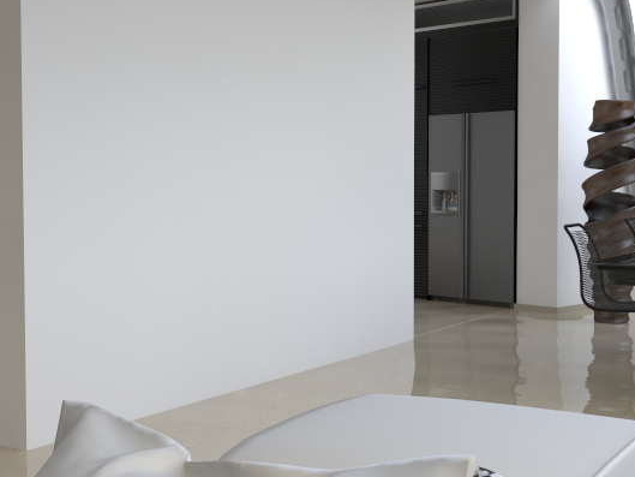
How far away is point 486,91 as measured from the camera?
986cm

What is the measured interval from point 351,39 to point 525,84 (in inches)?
120

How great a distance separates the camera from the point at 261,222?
6139 mm

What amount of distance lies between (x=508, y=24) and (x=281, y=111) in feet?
13.3

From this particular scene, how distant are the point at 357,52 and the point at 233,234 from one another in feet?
5.96

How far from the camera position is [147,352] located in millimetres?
5304

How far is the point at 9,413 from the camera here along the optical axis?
468 centimetres

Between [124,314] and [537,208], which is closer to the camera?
[124,314]

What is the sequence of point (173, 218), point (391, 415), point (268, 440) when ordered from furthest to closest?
point (173, 218) > point (391, 415) > point (268, 440)

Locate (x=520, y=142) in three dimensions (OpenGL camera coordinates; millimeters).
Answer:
(1822, 864, -9619)

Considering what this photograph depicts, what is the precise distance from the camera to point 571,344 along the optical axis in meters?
7.69

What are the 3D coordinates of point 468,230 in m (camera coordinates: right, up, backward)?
(1.42, 0.08, -10.06)

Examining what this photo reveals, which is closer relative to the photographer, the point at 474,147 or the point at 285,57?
the point at 285,57

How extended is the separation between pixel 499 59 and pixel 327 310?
3.94 m

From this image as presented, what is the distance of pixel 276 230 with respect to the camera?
628 cm

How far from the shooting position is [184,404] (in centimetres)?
557

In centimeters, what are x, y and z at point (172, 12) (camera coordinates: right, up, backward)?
(-74, 115, -540)

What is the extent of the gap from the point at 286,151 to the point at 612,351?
2753 mm

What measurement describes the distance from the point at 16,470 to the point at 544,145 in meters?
6.31

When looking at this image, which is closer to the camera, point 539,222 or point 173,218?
point 173,218

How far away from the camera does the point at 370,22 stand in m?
7.19

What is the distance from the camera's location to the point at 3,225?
183 inches

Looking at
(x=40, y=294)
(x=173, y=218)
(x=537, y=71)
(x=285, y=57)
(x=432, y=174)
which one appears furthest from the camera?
(x=432, y=174)
